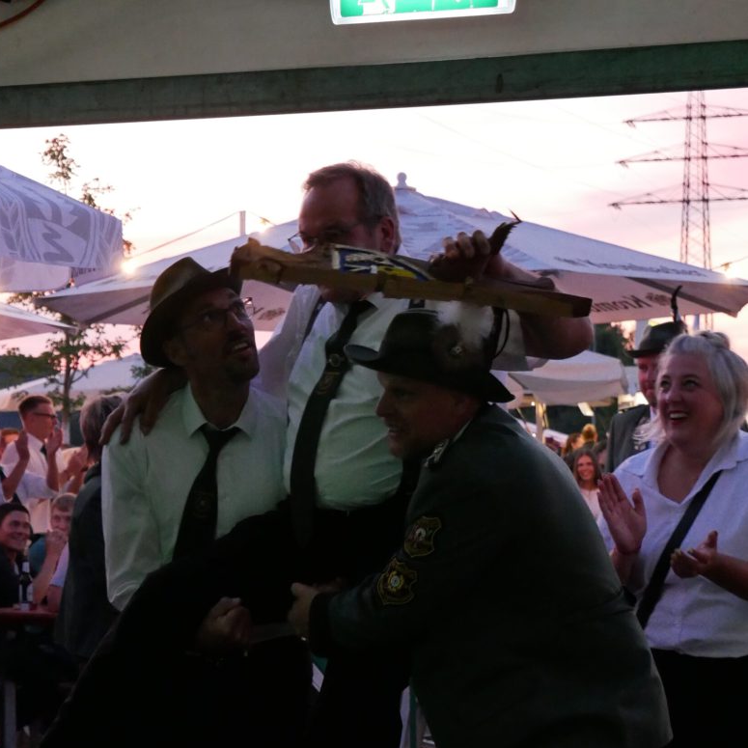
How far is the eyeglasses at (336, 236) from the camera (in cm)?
458.0
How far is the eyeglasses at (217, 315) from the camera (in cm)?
470.0
